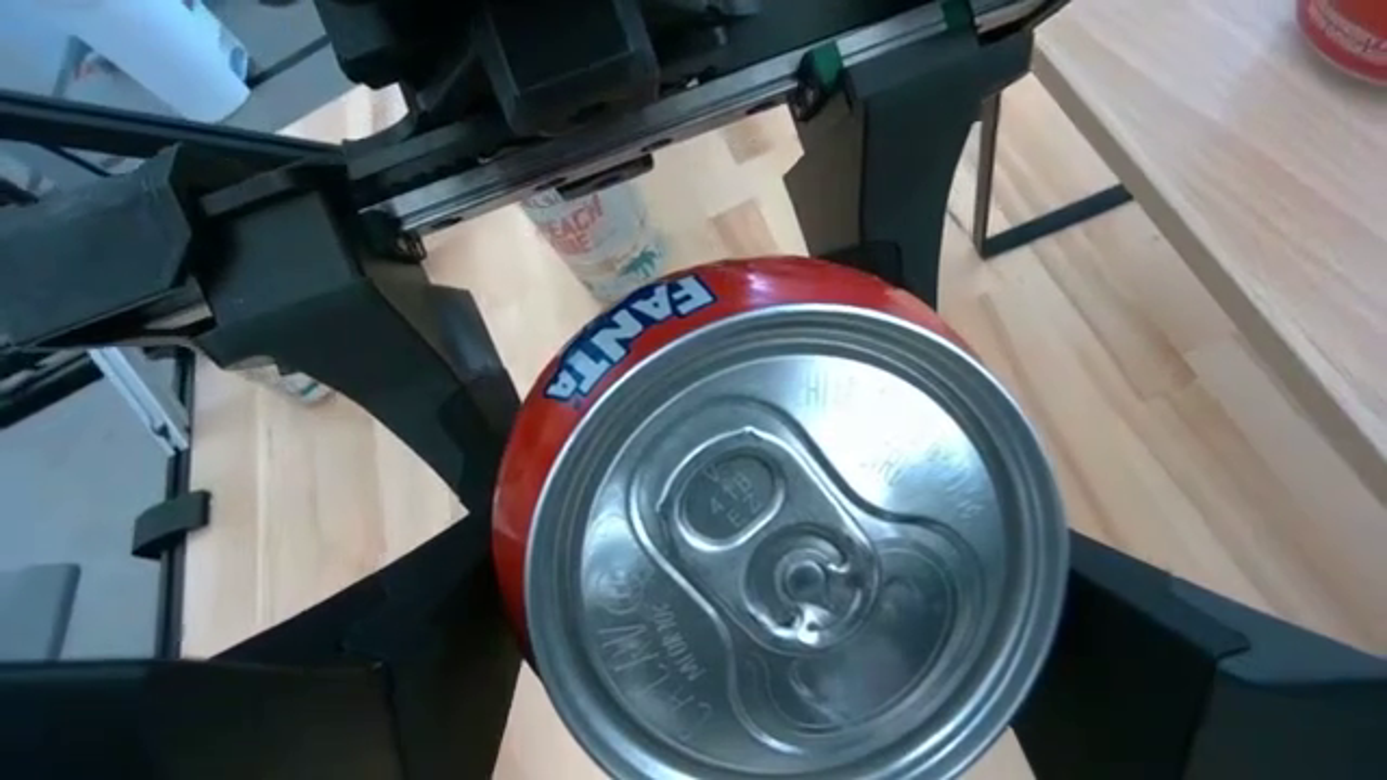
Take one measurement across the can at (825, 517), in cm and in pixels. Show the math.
Real size ≈ 6.1 cm
Edges: (493, 517), (1063, 517)
Apparent size = 1063 - 493 = 570 px
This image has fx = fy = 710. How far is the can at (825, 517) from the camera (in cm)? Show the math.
Depth = focal length * real size / apparent size = 710 * 6.1 / 570 = 7.6 cm
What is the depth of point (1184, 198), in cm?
19.2
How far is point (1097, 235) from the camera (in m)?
0.349
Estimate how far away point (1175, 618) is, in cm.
6.5
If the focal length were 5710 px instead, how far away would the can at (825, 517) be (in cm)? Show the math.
Depth = focal length * real size / apparent size = 5710 * 6.1 / 570 = 61.1 cm
